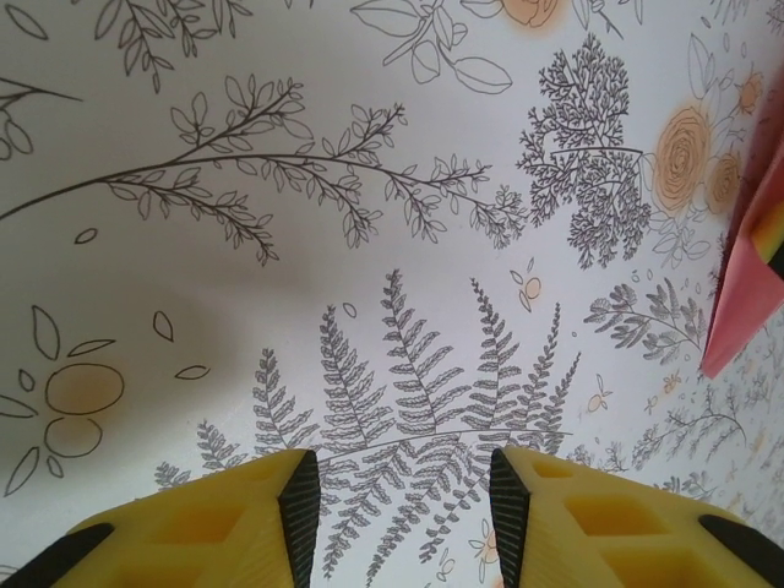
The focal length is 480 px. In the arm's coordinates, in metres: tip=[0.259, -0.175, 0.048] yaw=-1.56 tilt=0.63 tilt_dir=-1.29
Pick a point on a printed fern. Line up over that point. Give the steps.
Printed fern: pixel (418, 368)
Where the gripper would land: (322, 396)
Error right in the picture ≈ 0.030 m
Error up in the picture ≈ 0.000 m
Picture right, in the arm's axes = (cos(yaw), sin(yaw)) = (cos(-1.56), sin(-1.56)) = (0.011, -1.000)
Picture up, in the arm's axes = (-sin(yaw), cos(yaw)) = (1.000, 0.011)
Move = error right * picture right + error up * picture up = 0.030 * (0.011, -1.000) + 0.000 * (1.000, 0.011) = (0.000, -0.030) m
Goal = tip + move = (0.259, -0.175) + (0.000, -0.030) = (0.259, -0.205) m
Length of the move = sqrt(0.000^2 + (-0.030)^2) = 0.030 m
Lined up before moving (within 0.02 m)? 0.030 >= 0.02, so no
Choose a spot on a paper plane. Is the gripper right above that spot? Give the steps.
Paper plane: pixel (745, 288)
Where the gripper would land: (322, 396)
Error right in the picture ≈ 0.224 m
Error up in the picture ≈ -0.008 m (measured in the arm's xy plane; from this camera angle, the point appears above the landing spot)
Picture right, in the arm's axes = (cos(yaw), sin(yaw)) = (cos(-1.56), sin(-1.56)) = (0.011, -1.000)
Picture up, in the arm's axes = (-sin(yaw), cos(yaw)) = (1.000, 0.011)
Move = error right * picture right + error up * picture up = 0.224 * (0.011, -1.000) + (-0.008) * (1.000, 0.011) = (-0.006, -0.224) m
Goal = tip + move = (0.259, -0.175) + (-0.006, -0.224) = (0.253, -0.399) m
Length of the move = sqrt((-0.006)^2 + (-0.224)^2) = 0.224 m
Lined up (within 0.02 m)? 0.224 >= 0.02, so no
